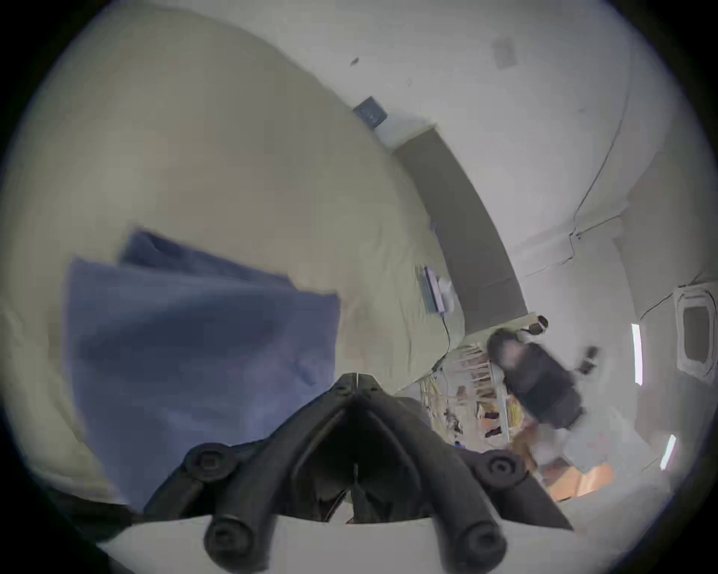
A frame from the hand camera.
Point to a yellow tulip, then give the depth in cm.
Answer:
No yellow tulip in view.
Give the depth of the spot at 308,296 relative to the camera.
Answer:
23.9 cm.
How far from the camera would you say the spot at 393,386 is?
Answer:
33.3 cm.
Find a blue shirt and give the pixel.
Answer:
193,341
